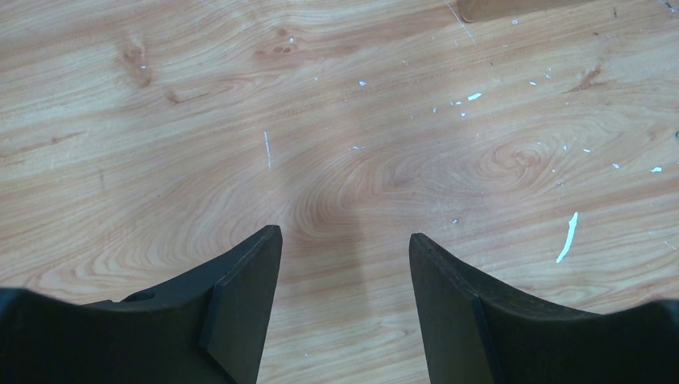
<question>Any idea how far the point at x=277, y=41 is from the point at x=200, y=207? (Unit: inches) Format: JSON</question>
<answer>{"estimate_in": 4.4}</answer>
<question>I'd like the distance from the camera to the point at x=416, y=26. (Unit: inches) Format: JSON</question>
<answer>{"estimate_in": 8.4}</answer>
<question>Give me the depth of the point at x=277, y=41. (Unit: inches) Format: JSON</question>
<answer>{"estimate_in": 8.4}</answer>
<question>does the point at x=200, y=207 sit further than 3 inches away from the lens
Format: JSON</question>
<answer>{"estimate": true}</answer>
